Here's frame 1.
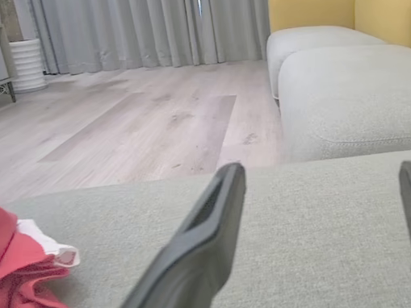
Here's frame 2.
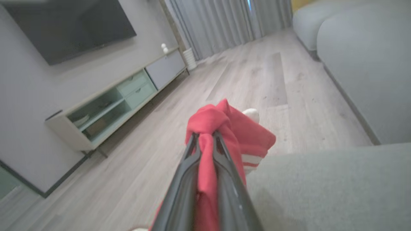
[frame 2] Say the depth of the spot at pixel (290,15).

2.70 m.

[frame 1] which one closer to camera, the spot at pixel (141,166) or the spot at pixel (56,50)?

The spot at pixel (141,166).

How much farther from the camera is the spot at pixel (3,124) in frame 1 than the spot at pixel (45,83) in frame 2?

1.14 m.

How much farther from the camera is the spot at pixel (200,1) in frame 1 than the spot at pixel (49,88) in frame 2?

2.31 m.

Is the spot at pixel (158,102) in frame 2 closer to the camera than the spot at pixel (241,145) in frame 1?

No.

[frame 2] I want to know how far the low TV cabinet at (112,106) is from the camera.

1.54 m.

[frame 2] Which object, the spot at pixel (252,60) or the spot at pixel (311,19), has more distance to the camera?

The spot at pixel (252,60).

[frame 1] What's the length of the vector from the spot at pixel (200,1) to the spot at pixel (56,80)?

1.41 m.

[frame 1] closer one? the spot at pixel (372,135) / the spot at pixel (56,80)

The spot at pixel (372,135).

